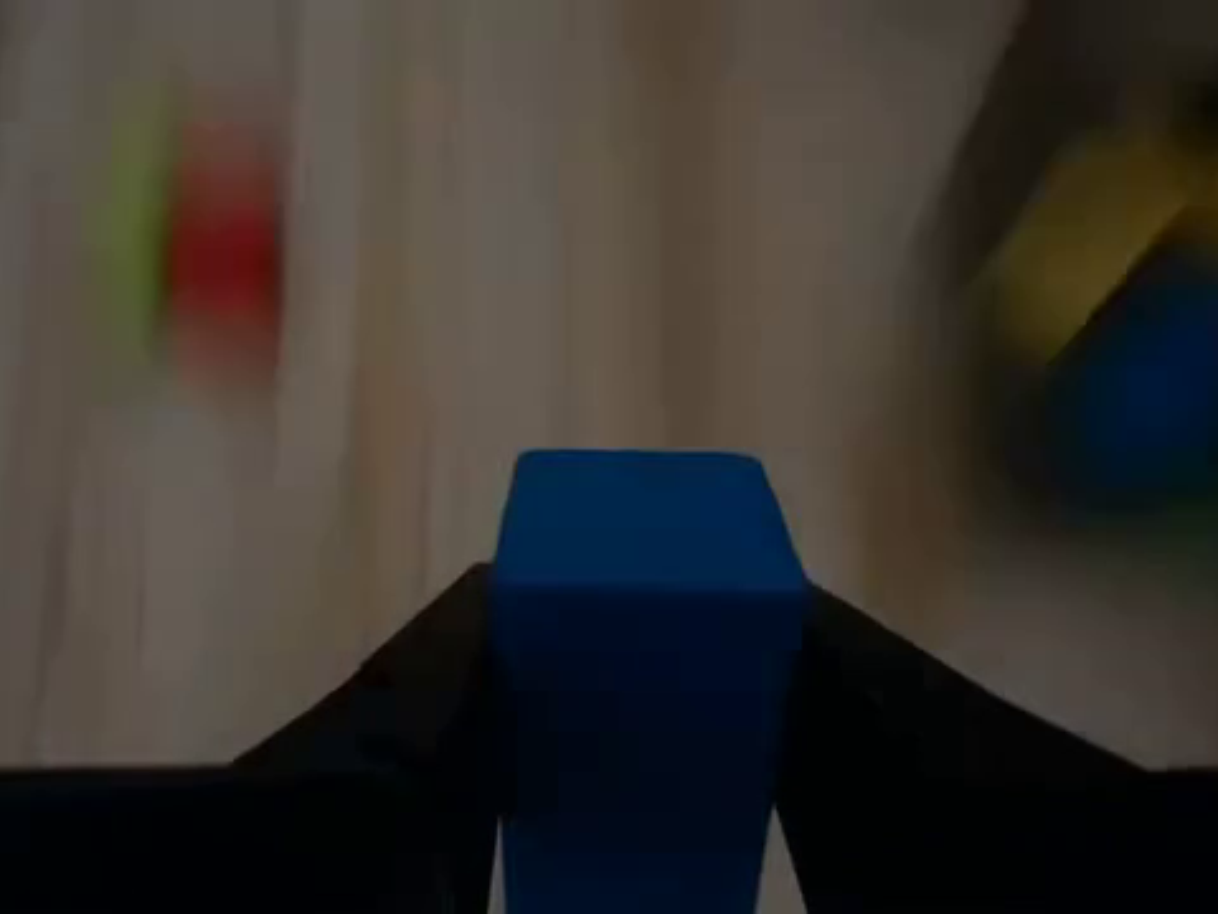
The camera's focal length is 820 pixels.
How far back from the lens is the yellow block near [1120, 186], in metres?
0.209 m.
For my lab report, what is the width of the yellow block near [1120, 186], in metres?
0.032 m.
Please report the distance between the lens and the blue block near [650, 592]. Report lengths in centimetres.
7.6 cm.
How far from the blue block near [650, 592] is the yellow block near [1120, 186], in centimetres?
20.7 cm.
